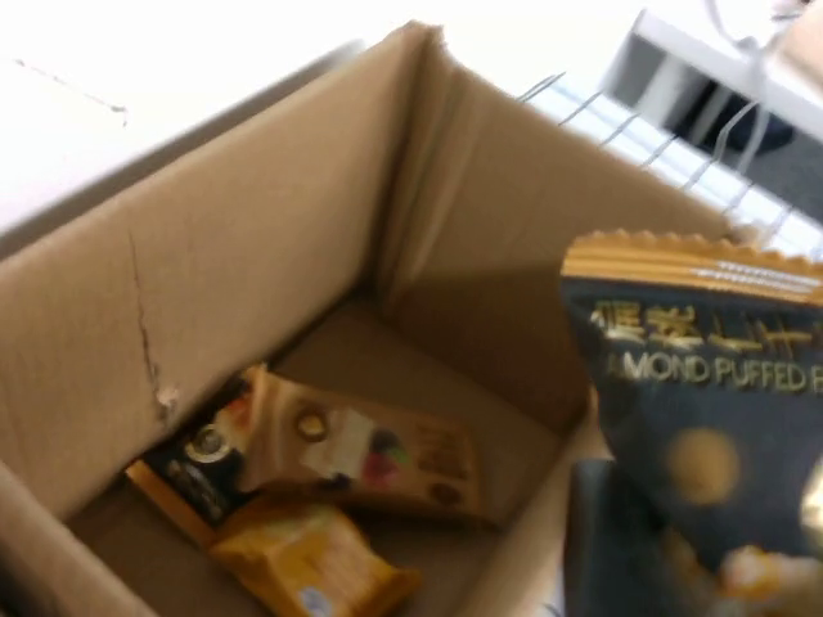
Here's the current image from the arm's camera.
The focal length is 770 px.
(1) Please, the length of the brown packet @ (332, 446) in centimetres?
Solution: Looks like 12.7 cm.
